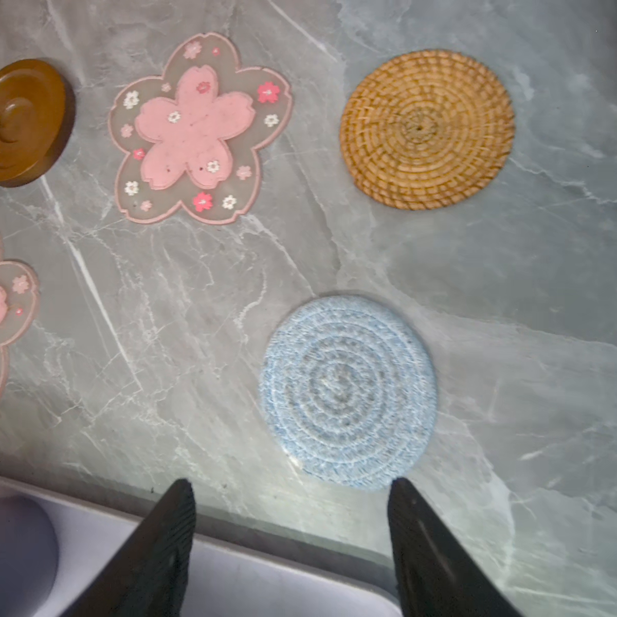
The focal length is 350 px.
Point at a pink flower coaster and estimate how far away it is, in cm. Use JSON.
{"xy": [194, 119], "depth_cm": 27.0}
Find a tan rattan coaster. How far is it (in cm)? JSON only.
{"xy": [427, 127], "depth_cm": 22.4}
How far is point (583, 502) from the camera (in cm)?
18.0
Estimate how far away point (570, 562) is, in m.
0.177
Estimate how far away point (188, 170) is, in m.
0.263
